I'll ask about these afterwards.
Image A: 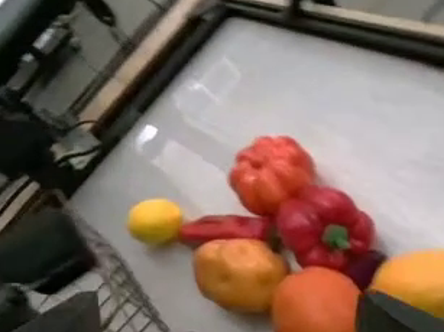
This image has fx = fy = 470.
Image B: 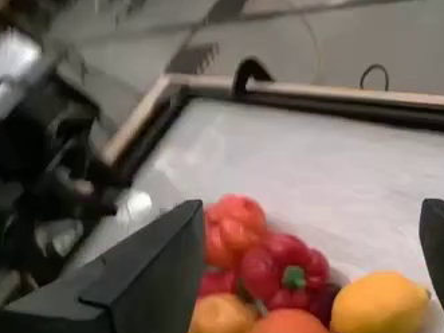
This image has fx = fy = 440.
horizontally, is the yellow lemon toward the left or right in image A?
left
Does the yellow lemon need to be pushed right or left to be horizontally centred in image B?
left
